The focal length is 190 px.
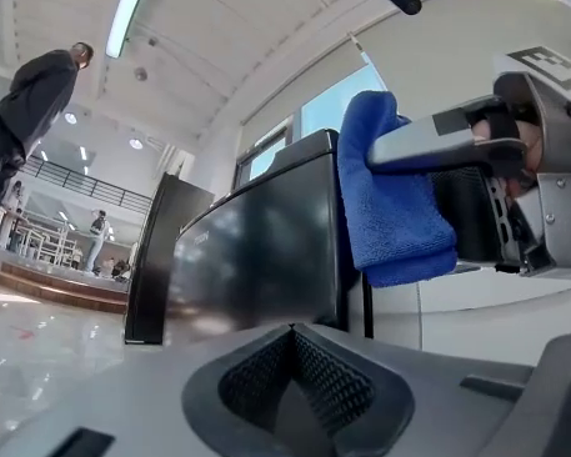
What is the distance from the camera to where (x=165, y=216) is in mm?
1124

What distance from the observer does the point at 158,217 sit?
108.7 centimetres

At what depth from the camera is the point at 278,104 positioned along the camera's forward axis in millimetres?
1965

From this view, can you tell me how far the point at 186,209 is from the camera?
1232 mm

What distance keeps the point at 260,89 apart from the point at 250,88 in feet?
0.450

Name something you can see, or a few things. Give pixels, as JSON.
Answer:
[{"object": "mini fridge", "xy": [256, 255]}]

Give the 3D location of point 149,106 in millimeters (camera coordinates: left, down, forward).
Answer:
(2213, -1984, 2370)

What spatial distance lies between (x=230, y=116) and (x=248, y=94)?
0.428 metres

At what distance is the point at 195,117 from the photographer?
107.65 inches

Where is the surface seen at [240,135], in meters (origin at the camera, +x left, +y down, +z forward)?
(0.638, -1.317, 2.477)

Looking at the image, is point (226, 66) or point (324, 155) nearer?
point (324, 155)

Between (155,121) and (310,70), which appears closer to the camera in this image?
(310,70)

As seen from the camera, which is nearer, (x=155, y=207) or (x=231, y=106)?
(x=155, y=207)

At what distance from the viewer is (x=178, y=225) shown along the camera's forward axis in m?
1.176

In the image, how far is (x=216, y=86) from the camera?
7.355 feet

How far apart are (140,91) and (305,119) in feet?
8.654

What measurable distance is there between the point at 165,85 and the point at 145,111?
0.706 metres

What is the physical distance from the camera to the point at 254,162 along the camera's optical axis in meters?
2.223
